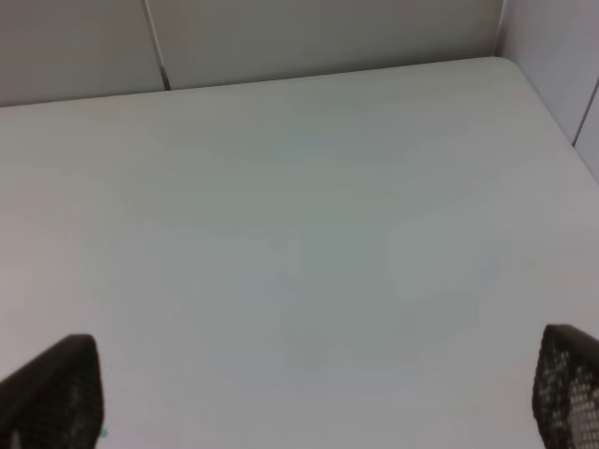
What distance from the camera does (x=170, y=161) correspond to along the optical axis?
579 millimetres

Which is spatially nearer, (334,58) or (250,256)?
(250,256)

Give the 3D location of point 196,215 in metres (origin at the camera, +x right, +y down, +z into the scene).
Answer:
(-0.097, -0.010, 0.524)

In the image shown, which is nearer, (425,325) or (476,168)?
(425,325)

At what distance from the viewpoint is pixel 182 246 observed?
1.634 ft

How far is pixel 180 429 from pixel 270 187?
24.2 centimetres

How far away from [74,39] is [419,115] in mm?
389

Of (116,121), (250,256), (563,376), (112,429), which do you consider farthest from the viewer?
(116,121)

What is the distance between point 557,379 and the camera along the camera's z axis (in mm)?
105

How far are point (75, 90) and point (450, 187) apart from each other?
45.1 cm

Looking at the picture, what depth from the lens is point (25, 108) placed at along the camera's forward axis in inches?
25.91

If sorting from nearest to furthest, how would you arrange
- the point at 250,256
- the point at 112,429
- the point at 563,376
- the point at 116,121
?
the point at 563,376, the point at 112,429, the point at 250,256, the point at 116,121

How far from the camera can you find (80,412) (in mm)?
101

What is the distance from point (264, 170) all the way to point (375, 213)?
12.2cm

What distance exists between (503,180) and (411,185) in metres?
0.086

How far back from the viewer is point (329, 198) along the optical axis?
532 millimetres

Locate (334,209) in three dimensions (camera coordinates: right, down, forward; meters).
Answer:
(0.030, -0.016, 0.522)

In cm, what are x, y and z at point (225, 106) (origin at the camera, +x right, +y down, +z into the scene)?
(-8.6, -13.6, 64.3)

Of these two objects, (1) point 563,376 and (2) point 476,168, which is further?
(2) point 476,168

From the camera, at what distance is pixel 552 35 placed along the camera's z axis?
1.954ft

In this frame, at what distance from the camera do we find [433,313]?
44.0 centimetres

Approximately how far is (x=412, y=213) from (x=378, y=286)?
0.295ft
